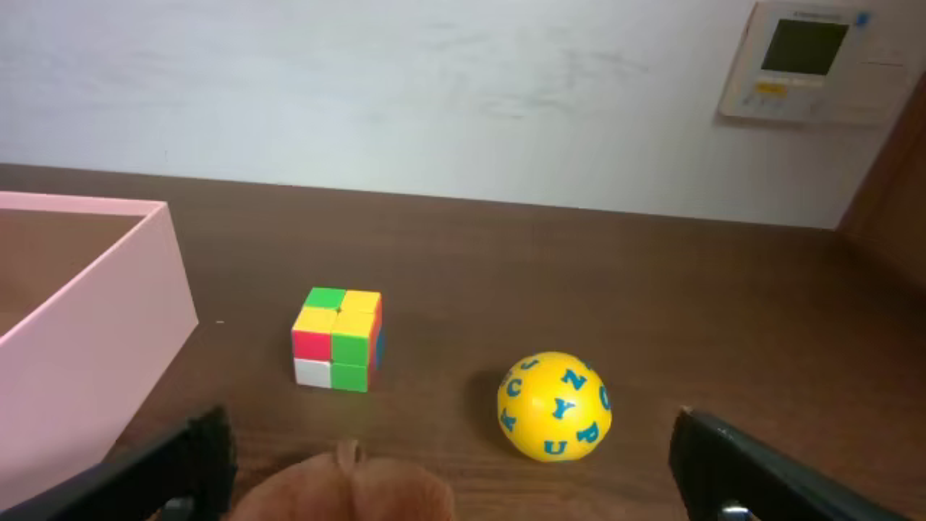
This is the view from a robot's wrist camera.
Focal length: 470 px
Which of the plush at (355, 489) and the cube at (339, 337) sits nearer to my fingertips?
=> plush
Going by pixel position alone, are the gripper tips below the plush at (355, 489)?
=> no
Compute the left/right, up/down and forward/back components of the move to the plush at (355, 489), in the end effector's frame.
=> left by 4.3 cm, down by 9.6 cm, forward by 6.4 cm
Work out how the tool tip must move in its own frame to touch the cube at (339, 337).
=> left by 7.7 cm, down by 9.7 cm, forward by 17.7 cm
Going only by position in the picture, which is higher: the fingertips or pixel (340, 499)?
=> the fingertips
